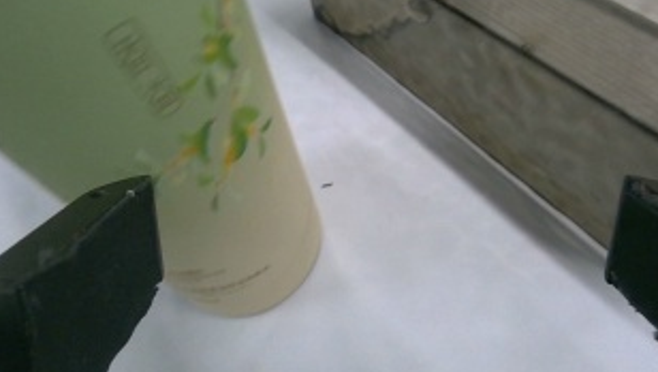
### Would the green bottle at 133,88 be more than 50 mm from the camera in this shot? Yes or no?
yes

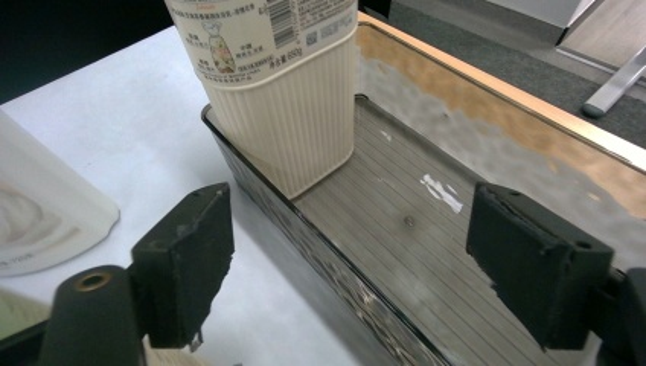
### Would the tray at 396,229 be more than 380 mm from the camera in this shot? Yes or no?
no

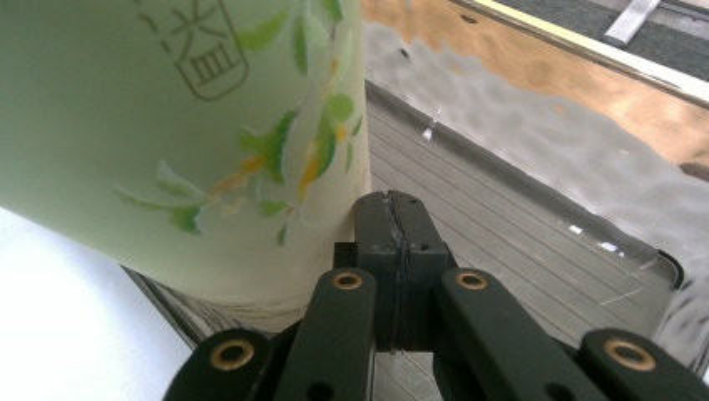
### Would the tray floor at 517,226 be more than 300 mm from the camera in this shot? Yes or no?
no

